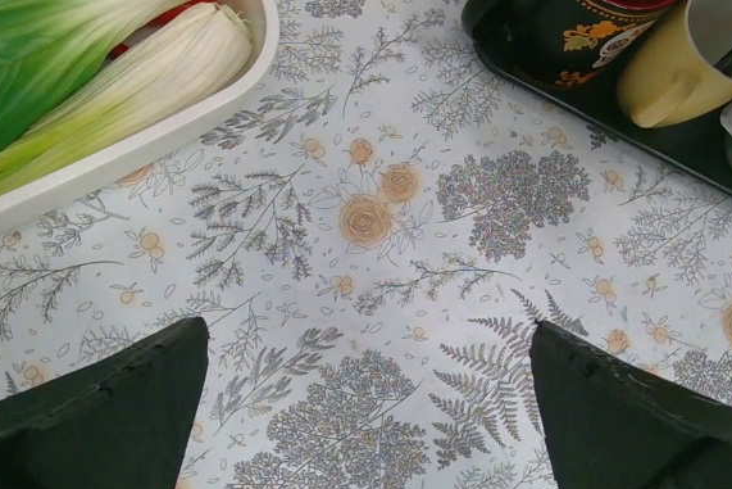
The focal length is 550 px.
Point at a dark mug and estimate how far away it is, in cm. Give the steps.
Position in the image: (576, 3)
Edges: (463, 18), (657, 18)
Span in the image = 657 − 463 = 194 px
Physical span ≈ 12.8 cm
Depth = focal length × physical span / span in the image = 550 × 12.8 / 194 = 36.3 cm
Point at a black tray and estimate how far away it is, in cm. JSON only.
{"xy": [685, 144], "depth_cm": 47.3}
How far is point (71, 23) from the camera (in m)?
0.335
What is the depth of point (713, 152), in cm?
47.5
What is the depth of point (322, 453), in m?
0.388
